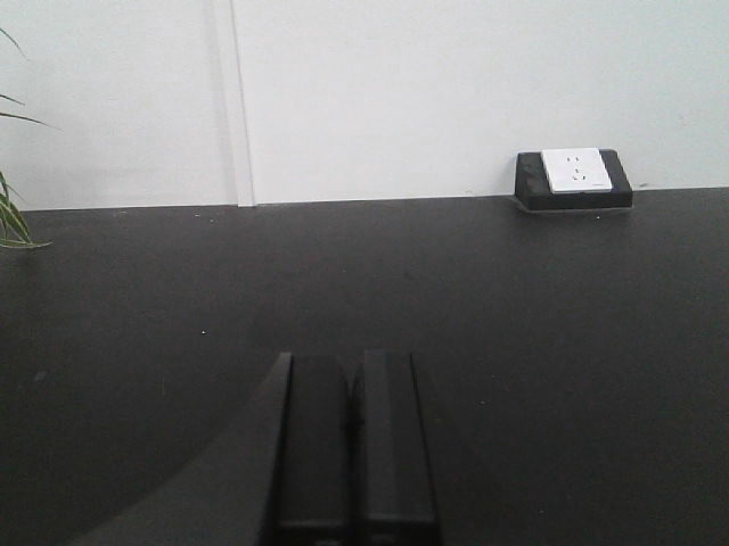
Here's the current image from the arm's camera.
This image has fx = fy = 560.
Of the spot at <404, 181> and the spot at <726, 438>, which has the smaller depth?

spot at <726, 438>

Tell me which of the spot at <288, 414> and the spot at <367, 223> is more distant from the lens.

spot at <367, 223>

For the spot at <301, 262> and the spot at <687, 47>, whose distance to the camera is larger?

spot at <687, 47>

